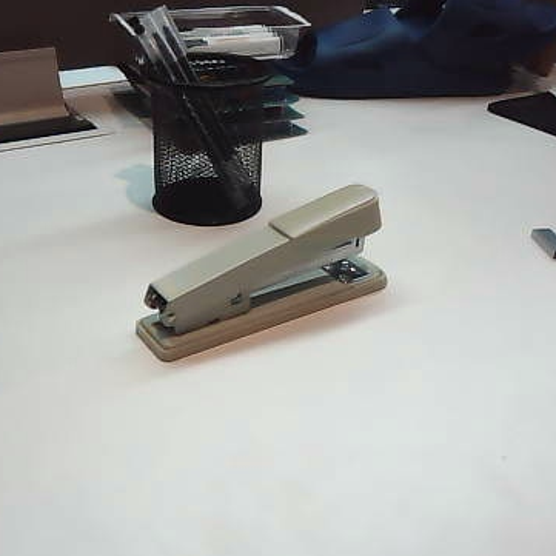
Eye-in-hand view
Input: the stapler @ x=298, y=267 broader than 3 cm
Output: Yes
Input: How far does the camera sit from the stapler @ x=298, y=267? Report lengths in cm.
Output: 39.4
